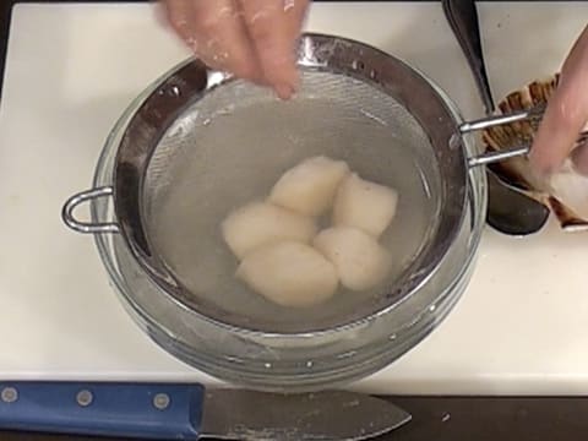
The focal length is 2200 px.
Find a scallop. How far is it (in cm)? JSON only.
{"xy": [289, 275], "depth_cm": 111.0}
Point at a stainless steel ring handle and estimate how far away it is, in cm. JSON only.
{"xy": [87, 224], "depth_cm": 110.8}
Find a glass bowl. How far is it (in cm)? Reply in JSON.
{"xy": [286, 348], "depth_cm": 110.6}
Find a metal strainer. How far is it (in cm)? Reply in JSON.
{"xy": [257, 145], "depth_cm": 117.8}
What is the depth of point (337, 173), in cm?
115.2
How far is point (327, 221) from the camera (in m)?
1.141
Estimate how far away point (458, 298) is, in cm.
113.9
